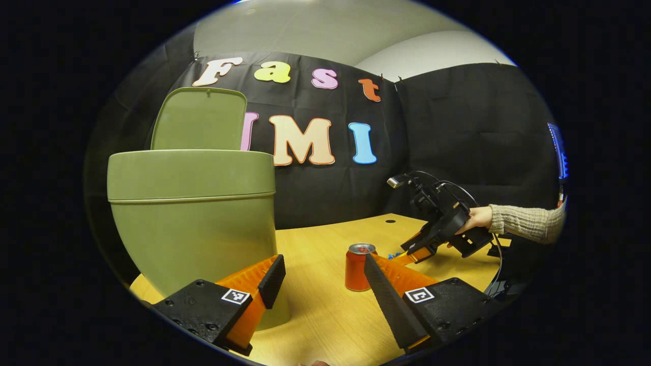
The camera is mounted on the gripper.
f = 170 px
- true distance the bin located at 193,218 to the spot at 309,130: 76 cm
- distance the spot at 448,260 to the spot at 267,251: 42 cm
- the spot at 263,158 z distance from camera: 13 cm
